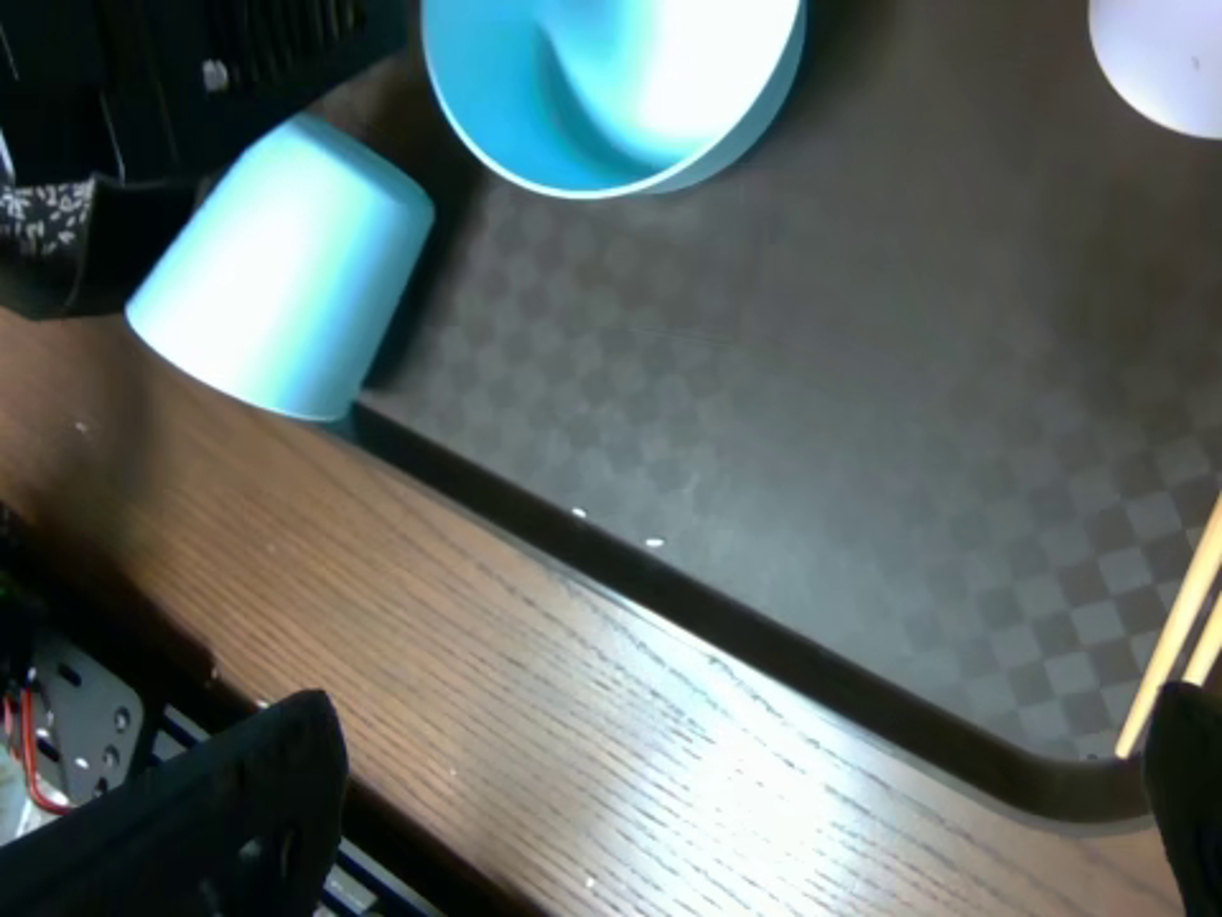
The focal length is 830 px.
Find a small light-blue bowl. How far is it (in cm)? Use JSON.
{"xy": [612, 98], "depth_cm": 27.7}
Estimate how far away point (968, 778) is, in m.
0.250
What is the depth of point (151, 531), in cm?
36.9
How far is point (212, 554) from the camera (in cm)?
35.8
